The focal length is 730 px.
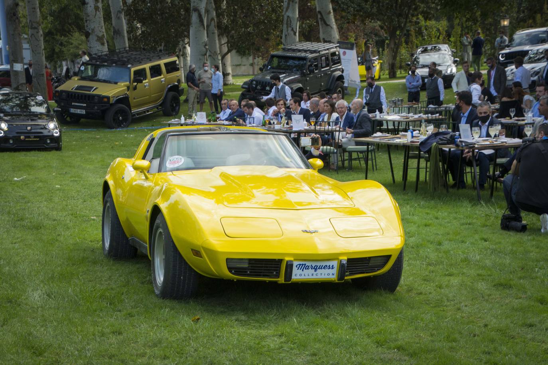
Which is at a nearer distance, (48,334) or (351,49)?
(48,334)

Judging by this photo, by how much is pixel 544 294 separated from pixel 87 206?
24.9 ft

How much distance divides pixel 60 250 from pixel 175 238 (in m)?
3.15

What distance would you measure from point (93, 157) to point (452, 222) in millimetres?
11472

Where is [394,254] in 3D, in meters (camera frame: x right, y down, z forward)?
(0.98, 0.58, 5.92)

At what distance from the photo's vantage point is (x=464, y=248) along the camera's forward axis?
8.27 m

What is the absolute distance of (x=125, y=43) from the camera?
34.7m

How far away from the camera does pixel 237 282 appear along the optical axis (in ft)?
21.9

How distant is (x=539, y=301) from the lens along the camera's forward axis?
614cm

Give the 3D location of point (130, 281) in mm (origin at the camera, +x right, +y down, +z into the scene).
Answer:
(-1368, 943, 6922)

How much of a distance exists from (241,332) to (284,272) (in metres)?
0.61

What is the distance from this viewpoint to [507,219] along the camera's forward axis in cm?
920

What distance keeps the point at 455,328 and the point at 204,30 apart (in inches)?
947

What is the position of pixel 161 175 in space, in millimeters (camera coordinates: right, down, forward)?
(-1062, -66, 6859)

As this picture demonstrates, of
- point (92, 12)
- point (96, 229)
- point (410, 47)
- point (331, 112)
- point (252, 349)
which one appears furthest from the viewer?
point (410, 47)

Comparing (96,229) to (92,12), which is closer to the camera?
(96,229)

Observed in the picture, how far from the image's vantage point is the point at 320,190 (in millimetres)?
6531

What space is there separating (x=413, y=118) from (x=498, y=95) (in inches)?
269

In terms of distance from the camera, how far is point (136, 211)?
7102mm

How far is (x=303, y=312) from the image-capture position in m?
5.71

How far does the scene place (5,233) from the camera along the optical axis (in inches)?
372

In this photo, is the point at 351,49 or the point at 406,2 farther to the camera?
the point at 406,2

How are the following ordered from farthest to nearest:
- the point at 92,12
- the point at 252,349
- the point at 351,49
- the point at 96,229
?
the point at 92,12
the point at 351,49
the point at 96,229
the point at 252,349
